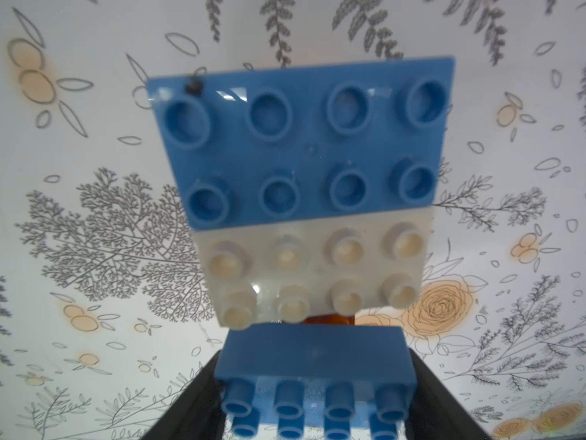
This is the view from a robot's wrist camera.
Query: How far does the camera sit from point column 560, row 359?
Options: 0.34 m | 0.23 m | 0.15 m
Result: 0.15 m
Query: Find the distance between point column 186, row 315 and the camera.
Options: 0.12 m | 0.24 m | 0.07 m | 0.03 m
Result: 0.12 m
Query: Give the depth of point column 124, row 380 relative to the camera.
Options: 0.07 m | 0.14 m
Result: 0.14 m
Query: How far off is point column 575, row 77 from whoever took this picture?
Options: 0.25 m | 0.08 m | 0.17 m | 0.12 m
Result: 0.08 m
